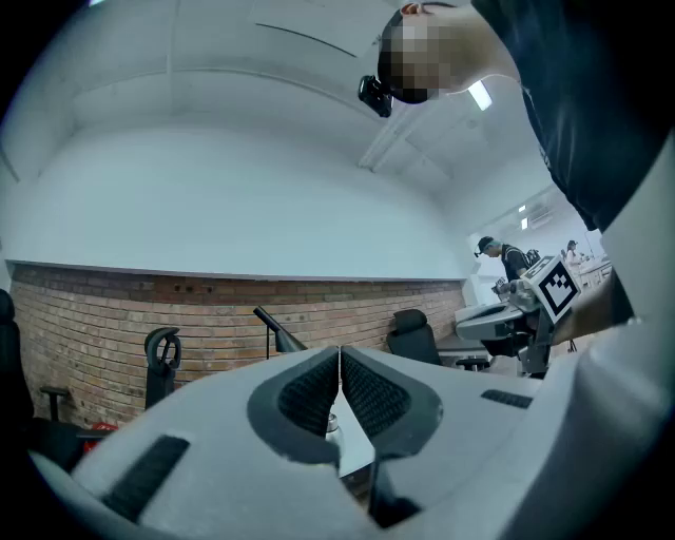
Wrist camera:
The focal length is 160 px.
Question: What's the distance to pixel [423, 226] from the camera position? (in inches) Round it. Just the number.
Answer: 75

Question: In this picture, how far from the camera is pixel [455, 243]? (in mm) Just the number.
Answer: 2354

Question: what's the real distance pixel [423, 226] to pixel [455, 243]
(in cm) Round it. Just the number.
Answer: 99

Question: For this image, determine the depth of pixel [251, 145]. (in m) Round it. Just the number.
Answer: 1.06

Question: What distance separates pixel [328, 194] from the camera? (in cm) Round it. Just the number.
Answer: 125

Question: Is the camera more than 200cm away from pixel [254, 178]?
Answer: No

